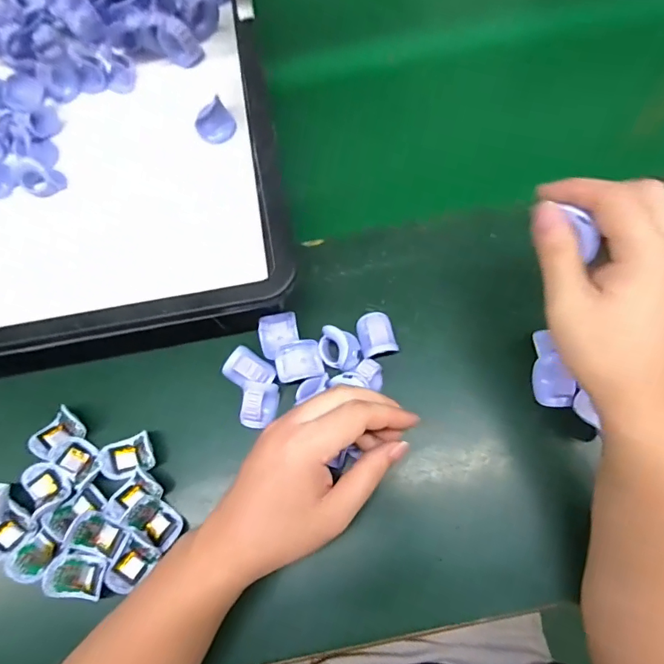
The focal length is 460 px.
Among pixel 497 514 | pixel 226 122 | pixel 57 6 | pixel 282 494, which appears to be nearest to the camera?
pixel 282 494

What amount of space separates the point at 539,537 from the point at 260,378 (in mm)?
292

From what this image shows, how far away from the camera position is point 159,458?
375mm

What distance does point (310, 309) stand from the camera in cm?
42.4

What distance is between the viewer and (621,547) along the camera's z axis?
0.273 metres

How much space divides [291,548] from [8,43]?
1.843 feet

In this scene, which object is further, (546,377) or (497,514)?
(497,514)

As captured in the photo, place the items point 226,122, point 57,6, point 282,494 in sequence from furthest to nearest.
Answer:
point 57,6 → point 226,122 → point 282,494

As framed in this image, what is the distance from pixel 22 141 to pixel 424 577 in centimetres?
56.4

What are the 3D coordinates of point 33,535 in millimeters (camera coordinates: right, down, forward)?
(-233, 161, 356)

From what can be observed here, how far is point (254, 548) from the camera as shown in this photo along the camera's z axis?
0.269 meters

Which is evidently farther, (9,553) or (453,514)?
(453,514)

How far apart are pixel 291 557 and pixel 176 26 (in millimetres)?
494

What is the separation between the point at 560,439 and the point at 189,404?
1.205 ft

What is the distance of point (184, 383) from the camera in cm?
47.1

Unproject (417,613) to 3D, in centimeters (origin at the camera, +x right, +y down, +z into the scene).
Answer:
(8.2, 27.0, 41.1)

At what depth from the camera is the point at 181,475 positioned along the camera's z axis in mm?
477

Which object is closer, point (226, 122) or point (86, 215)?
point (226, 122)

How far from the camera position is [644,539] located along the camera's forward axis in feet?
0.845

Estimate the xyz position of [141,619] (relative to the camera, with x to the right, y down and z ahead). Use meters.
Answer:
(-0.119, 0.181, 0.276)

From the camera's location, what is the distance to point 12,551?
1.149 ft

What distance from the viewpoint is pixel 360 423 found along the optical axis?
0.947 ft

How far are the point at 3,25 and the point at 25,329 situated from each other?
0.368 meters
